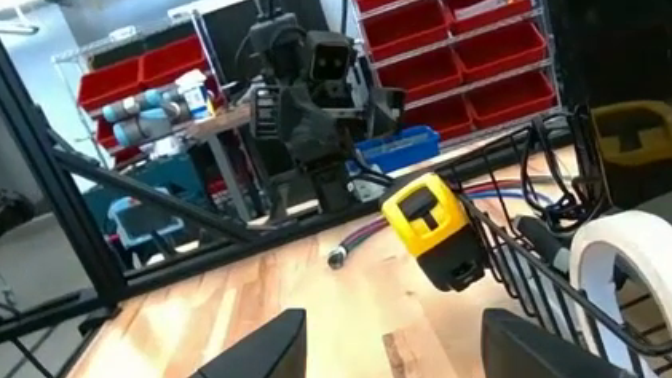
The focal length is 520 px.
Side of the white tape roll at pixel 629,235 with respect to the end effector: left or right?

Right

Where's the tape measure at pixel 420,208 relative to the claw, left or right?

Right

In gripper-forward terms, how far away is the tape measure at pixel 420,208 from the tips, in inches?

9.8 inches

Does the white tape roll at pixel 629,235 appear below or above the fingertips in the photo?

Above

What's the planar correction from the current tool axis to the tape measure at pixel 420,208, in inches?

1.5 inches right, 2.0 inches down

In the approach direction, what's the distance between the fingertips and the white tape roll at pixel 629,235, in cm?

10.2 centimeters

